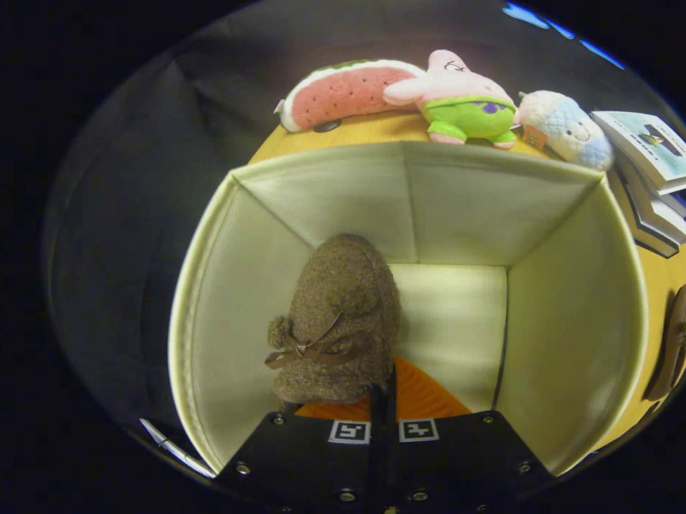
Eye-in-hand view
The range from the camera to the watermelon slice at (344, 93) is 30 cm.
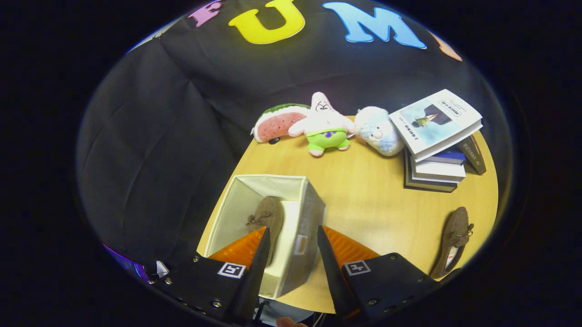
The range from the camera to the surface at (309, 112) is 50 cm.
